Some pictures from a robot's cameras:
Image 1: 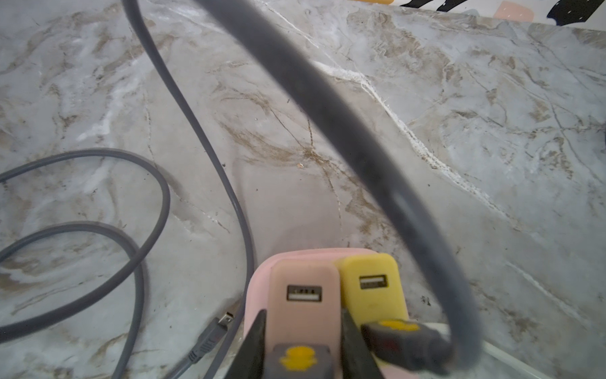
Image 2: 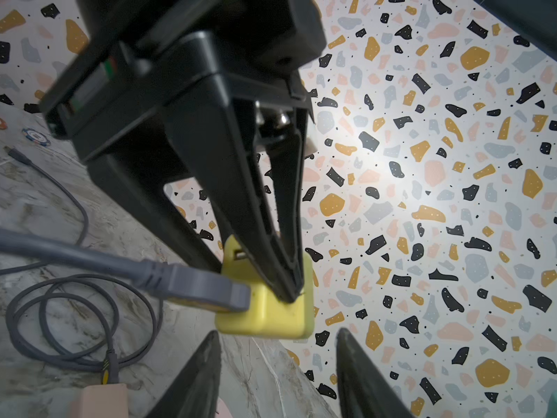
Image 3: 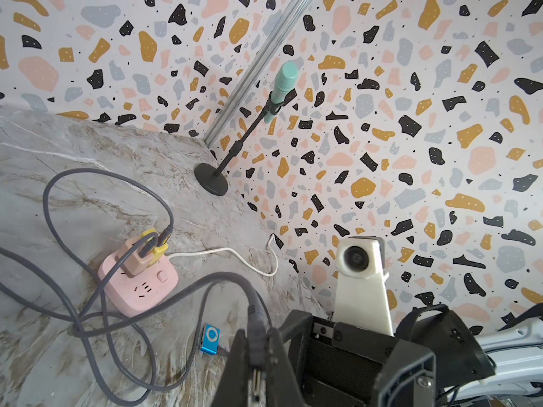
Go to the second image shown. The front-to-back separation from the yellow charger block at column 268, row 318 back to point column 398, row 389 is 47.9 centimetres.
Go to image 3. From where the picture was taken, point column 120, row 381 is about 26.4 centimetres away.
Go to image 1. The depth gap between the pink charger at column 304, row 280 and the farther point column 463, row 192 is 12.0 centimetres.
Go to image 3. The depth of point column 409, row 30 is 60.6 centimetres.
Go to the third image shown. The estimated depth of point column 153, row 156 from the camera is 56.9 centimetres.
